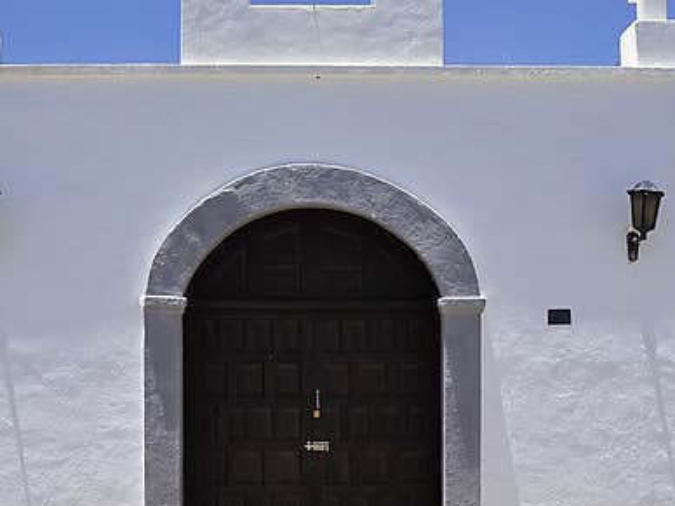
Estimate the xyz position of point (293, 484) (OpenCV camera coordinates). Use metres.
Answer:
(-0.32, 1.66, 7.96)

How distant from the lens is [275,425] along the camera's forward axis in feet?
26.2

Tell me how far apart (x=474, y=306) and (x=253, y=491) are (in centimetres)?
207

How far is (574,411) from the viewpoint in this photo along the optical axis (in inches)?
316

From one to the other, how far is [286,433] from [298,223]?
154 cm

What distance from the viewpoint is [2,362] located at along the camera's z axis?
788 centimetres

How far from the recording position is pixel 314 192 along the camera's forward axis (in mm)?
8021

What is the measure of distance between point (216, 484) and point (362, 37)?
3491 millimetres

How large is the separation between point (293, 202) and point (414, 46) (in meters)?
1.56

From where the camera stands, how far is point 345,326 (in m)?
8.11

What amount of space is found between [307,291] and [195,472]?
5.05ft

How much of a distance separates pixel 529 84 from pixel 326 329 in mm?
2363

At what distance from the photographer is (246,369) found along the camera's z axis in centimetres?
803

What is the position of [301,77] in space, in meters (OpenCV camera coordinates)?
(-0.27, -1.30, 8.20)

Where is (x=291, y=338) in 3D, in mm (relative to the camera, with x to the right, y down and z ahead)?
(-339, 620, 8065)

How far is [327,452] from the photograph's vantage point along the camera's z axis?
798 cm

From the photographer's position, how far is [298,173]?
8025mm

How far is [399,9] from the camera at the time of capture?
27.8 feet
